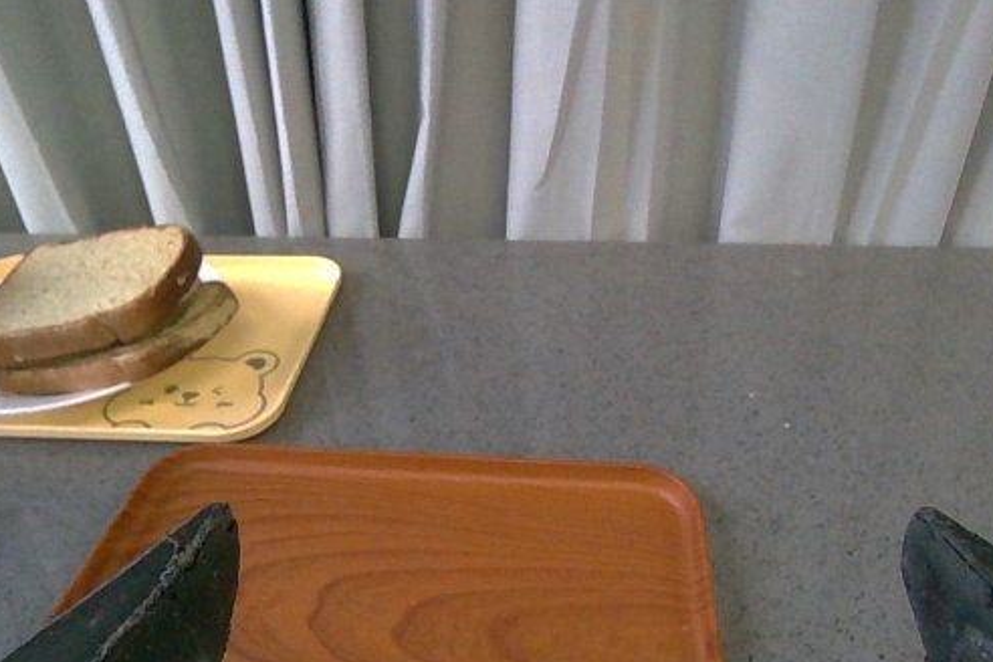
Please tell me the depth of the wooden tray at (475, 640) as seen from the camera. Use cm. Tell me briefly.
I'd estimate 37 cm.
In the gripper's frame of reference, is the wooden tray at (475, 640) up or down from the jaws' axis, and how much, in cm? Tell me briefly.
23 cm down in the wrist view.
Side offset from my fingertips to the wooden tray at (475, 640), in cm? Tell me briefly.
Around 2 cm to the left.
